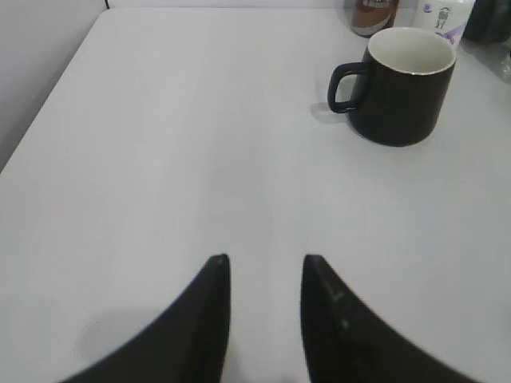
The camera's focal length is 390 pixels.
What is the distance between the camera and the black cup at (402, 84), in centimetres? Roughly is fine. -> 36 cm
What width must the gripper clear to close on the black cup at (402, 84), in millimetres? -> 102 mm
